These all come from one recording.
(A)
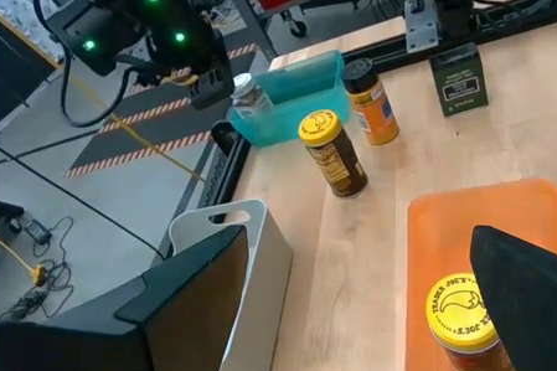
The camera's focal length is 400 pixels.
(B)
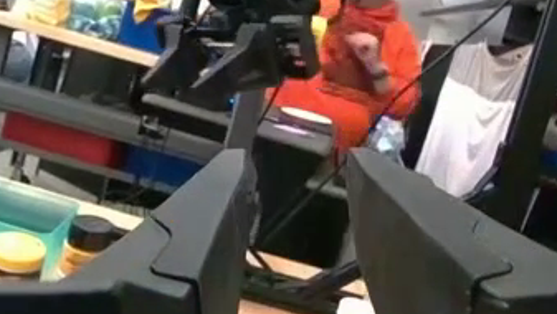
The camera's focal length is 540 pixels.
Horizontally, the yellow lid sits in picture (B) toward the left.
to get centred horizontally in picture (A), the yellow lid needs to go left.
